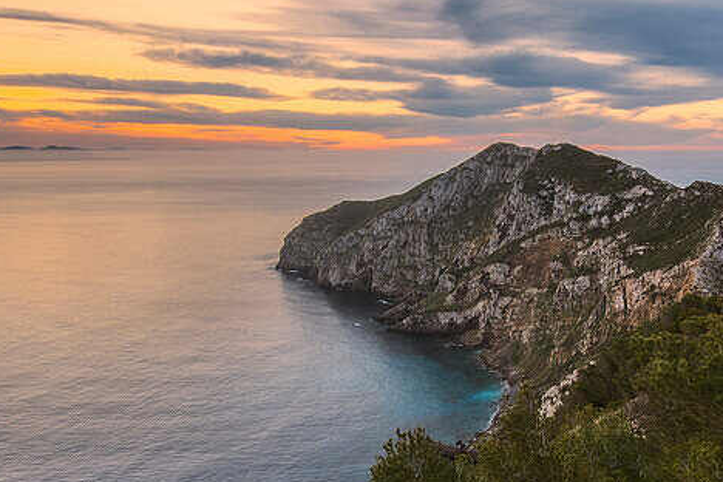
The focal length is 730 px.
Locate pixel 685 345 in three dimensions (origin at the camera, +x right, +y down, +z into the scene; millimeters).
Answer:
(8578, 2720, 17720)

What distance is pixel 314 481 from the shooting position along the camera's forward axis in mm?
58336

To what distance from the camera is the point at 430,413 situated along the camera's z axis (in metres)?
74.3

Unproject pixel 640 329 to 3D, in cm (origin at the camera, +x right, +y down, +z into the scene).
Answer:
(2556, 803, 6217)

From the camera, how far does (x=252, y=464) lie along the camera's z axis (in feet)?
204

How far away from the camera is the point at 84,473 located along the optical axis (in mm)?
60768

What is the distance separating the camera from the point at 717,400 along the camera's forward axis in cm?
1341

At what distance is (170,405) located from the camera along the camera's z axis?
78.5m

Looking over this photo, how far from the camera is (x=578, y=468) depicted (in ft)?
66.8

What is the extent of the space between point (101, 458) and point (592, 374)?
40721 mm

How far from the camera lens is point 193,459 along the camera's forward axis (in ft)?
208

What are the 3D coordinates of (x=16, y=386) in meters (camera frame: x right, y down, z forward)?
(-35.30, 16.34, 85.91)

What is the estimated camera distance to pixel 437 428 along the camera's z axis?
230 feet

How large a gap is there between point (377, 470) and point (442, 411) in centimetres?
5652
